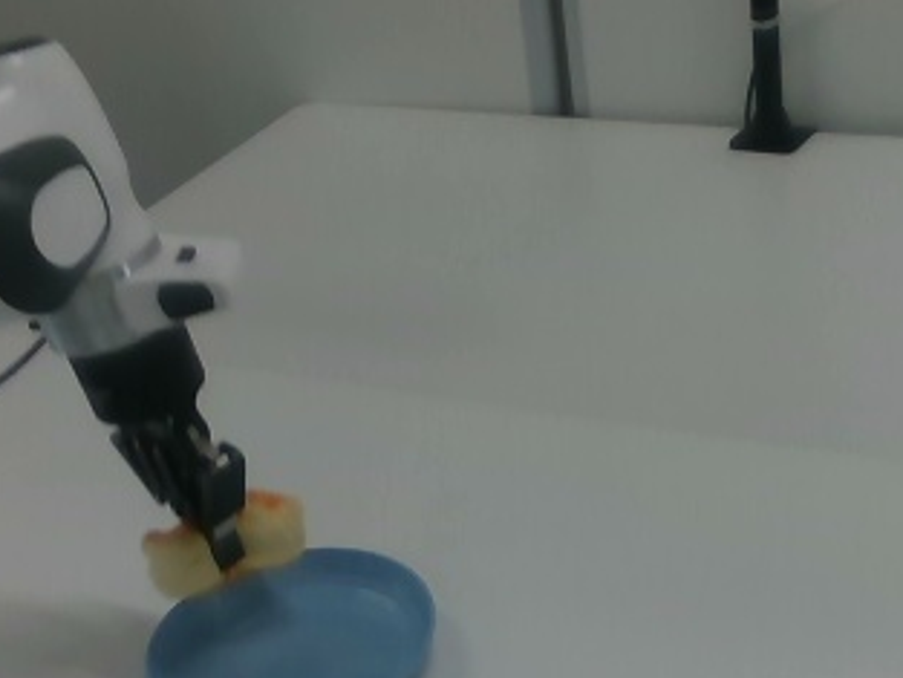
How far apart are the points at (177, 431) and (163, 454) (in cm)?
2.6
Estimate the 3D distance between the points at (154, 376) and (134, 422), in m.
0.033
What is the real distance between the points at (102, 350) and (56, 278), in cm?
12.1
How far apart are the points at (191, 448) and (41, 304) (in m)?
0.170
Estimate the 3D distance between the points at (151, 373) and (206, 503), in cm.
9.4
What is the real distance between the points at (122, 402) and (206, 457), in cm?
6.2
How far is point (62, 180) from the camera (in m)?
0.964
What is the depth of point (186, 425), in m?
1.105
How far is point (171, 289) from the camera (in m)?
1.050
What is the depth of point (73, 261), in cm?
96.9
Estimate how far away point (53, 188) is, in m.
0.957
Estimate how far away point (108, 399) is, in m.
1.089
